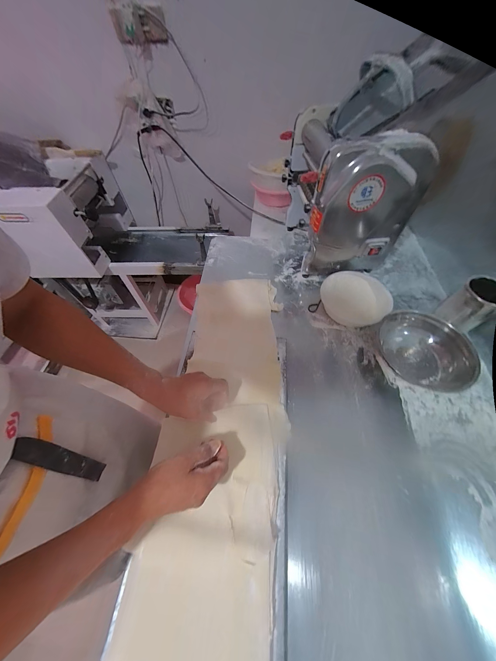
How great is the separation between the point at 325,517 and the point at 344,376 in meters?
0.307

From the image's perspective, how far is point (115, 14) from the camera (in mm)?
678

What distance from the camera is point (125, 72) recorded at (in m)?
0.789

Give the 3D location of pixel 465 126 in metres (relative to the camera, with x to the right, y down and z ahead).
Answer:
(0.699, -0.653, 0.709)

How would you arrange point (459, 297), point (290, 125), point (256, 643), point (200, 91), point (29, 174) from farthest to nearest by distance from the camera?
1. point (29, 174)
2. point (200, 91)
3. point (290, 125)
4. point (459, 297)
5. point (256, 643)

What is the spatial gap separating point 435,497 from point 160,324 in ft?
5.314

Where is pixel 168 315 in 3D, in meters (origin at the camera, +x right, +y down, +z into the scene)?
(-0.596, -0.115, 1.665)

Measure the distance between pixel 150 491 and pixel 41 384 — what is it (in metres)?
0.296

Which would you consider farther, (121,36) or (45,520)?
(121,36)

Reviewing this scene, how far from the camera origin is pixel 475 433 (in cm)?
49.5

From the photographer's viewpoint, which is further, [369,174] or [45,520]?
[369,174]

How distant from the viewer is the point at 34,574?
0.238 metres

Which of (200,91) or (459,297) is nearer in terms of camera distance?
(459,297)

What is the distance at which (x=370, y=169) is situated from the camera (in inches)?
18.22

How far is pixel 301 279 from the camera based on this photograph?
75.8 centimetres

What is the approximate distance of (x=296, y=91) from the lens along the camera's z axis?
50.4cm

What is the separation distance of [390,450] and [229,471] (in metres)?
0.340

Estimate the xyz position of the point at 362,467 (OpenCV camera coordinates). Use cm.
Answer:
(24.5, 29.4, 47.3)

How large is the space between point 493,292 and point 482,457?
0.373 m

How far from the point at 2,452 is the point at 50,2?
1394mm

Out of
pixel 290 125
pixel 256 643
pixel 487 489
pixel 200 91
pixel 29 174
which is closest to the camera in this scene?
pixel 256 643

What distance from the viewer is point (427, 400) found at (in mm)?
531

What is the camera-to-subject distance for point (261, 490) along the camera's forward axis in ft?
1.330
